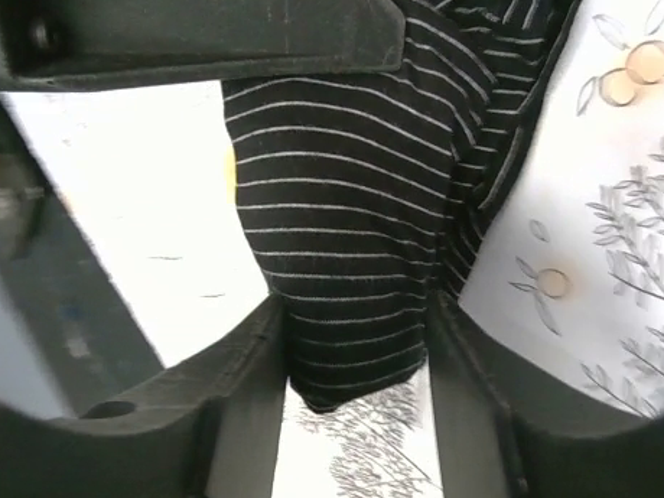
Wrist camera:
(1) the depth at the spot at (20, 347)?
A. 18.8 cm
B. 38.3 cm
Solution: B
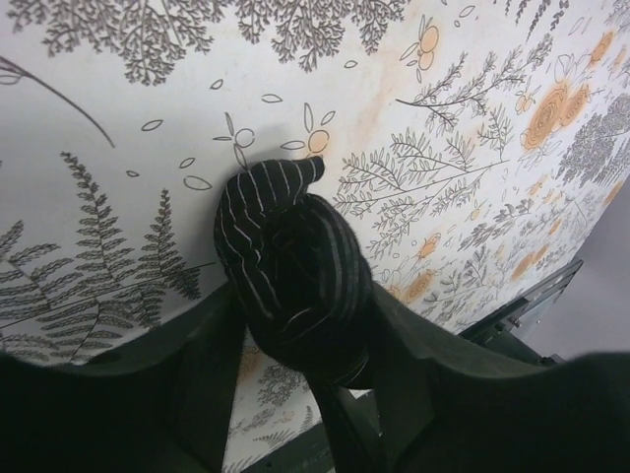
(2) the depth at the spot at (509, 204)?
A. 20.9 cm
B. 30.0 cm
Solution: B
